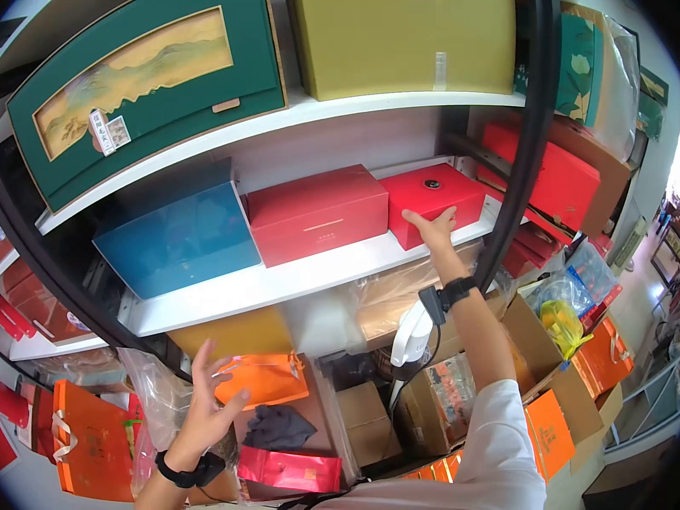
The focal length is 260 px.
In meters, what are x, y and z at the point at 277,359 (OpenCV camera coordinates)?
(-0.112, 0.193, 0.442)

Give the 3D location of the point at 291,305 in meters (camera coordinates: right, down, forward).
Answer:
(-0.148, 0.155, 0.784)

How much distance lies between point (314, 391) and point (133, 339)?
1.516 feet

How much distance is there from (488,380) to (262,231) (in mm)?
486

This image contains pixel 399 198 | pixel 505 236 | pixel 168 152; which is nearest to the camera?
pixel 168 152

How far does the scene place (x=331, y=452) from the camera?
43.4 cm

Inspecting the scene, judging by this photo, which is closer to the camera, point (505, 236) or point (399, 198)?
point (399, 198)

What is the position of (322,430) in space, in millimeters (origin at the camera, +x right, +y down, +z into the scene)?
(-31, 375, 467)

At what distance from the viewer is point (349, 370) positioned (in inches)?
48.45

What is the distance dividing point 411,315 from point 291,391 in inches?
12.35

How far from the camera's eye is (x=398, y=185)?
1.853 feet

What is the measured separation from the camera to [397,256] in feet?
1.864

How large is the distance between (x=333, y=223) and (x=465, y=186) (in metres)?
0.338

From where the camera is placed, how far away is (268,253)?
0.535 meters

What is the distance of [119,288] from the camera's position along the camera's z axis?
0.532 meters

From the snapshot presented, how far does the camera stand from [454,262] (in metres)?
0.411

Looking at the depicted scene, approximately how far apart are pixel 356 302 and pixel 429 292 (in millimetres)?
219

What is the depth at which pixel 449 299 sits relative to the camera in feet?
1.321

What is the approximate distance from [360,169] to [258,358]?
0.473 m

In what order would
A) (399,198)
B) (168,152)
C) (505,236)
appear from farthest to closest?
(505,236)
(399,198)
(168,152)

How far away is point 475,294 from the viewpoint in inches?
14.67

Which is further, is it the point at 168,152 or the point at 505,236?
the point at 505,236
